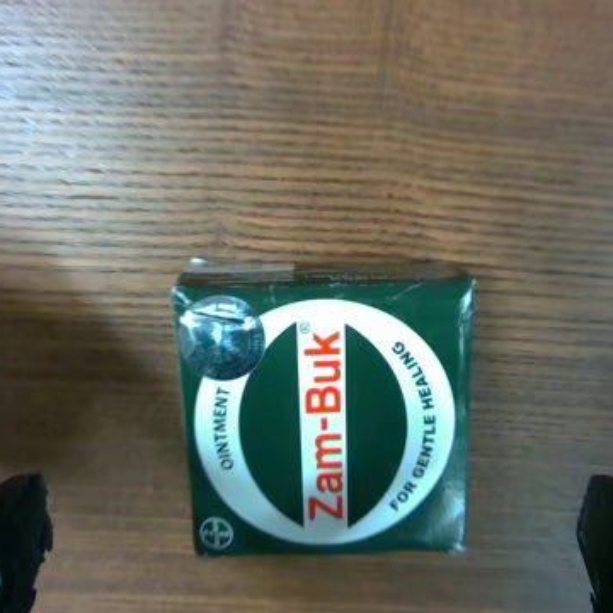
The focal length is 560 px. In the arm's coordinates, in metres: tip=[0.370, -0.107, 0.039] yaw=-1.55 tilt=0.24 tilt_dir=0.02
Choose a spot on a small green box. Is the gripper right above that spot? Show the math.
Small green box: pixel (326, 349)
Going straight down, the gripper lands at: (314, 442)
Error right in the image ≈ 0.001 m
Error up in the image ≈ 0.021 m
Image right, in the arm's axes = (cos(yaw), sin(yaw)) = (cos(-1.55), sin(-1.55)) = (0.021, -1.000)
Image up, in the arm's axes = (-sin(yaw), cos(yaw)) = (1.000, 0.021)
Move = error right × image right + error up × image up = 0.001 × (0.021, -1.000) + 0.021 × (1.000, 0.021) = (0.021, -0.001) m
Target = tip + move = (0.370, -0.107) + (0.021, -0.001) = (0.391, -0.108) m
Distance to move = √(0.021² + (-0.001)²) = 0.021 m
Lined up (within 0.02 m)? 0.021 ≥ 0.02, so no
